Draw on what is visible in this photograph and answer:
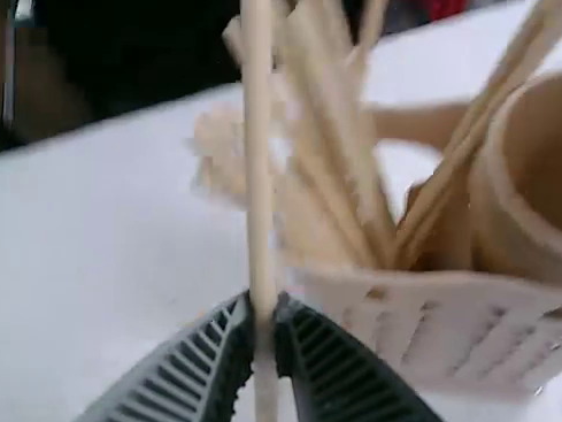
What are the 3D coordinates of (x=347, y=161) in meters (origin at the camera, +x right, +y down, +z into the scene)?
(0.025, -0.019, 0.197)

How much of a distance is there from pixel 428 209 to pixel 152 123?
0.278 m

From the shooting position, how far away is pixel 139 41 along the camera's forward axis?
2.104 ft

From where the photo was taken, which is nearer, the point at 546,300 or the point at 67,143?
the point at 546,300

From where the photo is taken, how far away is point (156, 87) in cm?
71.9

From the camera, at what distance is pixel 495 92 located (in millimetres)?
188

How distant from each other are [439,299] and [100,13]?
549mm

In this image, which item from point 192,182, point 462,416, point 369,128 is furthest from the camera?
point 192,182

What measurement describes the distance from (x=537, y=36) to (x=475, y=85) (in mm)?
249

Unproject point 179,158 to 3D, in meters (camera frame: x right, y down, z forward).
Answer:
(-0.080, -0.042, 0.409)

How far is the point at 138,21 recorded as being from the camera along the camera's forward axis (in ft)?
2.016

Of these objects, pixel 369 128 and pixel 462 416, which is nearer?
pixel 369 128

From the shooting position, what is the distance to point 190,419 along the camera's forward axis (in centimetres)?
8.8

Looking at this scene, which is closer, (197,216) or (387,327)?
(387,327)

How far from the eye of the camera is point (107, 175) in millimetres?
409

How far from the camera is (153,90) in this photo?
72.3 centimetres

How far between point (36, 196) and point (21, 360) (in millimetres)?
128

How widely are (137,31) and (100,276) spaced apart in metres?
0.372

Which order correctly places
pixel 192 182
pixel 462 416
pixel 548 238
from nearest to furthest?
pixel 548 238 < pixel 462 416 < pixel 192 182

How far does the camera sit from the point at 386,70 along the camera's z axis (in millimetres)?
428

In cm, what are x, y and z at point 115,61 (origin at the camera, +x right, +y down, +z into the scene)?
(-21.0, -19.0, 66.4)

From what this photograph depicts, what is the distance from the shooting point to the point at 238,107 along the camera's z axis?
1.406ft

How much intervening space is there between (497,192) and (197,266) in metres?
0.238
